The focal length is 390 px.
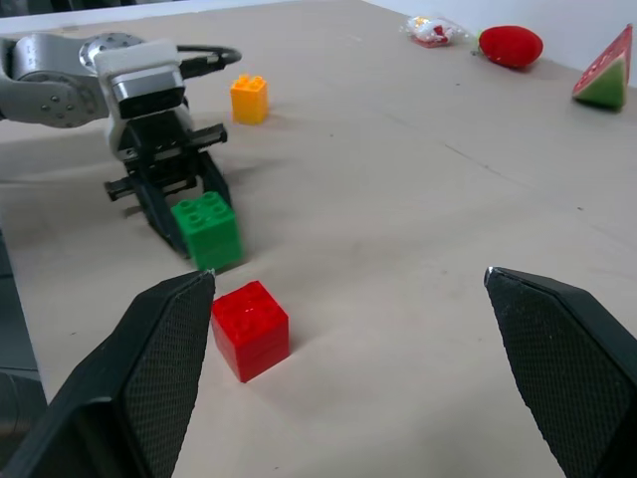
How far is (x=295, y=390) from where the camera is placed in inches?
7.88

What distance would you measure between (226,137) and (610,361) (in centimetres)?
28.2

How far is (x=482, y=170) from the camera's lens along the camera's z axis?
0.367 meters

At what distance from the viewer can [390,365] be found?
0.211 meters

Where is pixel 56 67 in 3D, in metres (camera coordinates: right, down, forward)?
(-0.181, -0.121, 0.273)

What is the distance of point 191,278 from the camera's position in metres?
0.090

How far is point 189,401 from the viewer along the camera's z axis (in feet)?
0.260

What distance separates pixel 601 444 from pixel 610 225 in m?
0.318

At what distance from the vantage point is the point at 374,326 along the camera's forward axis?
23.0 centimetres

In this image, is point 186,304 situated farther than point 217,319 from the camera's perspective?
No

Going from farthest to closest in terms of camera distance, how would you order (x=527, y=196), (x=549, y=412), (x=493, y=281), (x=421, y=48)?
(x=421, y=48)
(x=527, y=196)
(x=493, y=281)
(x=549, y=412)

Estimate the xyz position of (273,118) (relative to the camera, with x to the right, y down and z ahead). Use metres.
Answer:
(-0.044, -0.131, 0.427)

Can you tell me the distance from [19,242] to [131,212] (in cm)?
7.6

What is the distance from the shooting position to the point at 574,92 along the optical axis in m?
0.514

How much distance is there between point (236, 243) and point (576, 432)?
214 millimetres

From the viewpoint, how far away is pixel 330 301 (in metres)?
0.242

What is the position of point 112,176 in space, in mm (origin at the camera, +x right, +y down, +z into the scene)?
(-170, -53, 332)

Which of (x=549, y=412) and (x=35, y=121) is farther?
(x=35, y=121)

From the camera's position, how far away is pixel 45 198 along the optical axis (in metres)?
0.308

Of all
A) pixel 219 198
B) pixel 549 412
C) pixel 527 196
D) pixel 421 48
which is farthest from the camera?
pixel 421 48

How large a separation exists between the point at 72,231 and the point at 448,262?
0.268 meters

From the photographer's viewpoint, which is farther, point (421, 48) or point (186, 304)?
point (421, 48)

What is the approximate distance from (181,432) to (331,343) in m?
0.152
